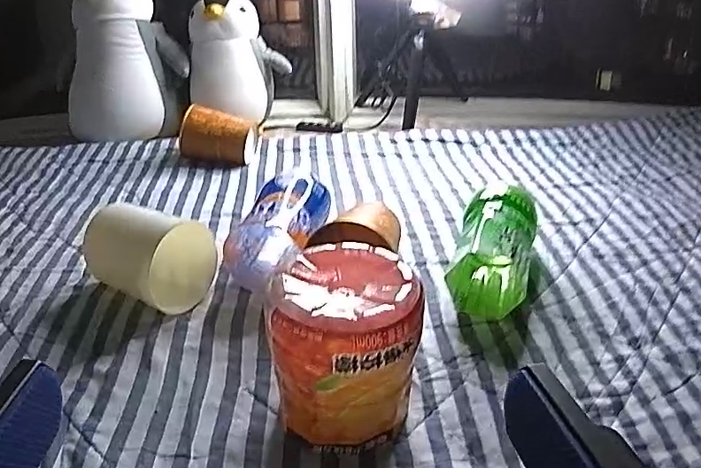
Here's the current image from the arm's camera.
Report the longest visible dimension of the orange jar.
[A] 119 mm
[B] 56 mm
Answer:
A
How wide does the hand have to open to take the orange jar?
[A] 132 mm
[B] 74 mm
Answer:
B
I want the one farther from the camera, the green bottle or the orange jar.
[A] the green bottle
[B] the orange jar
Answer:
A
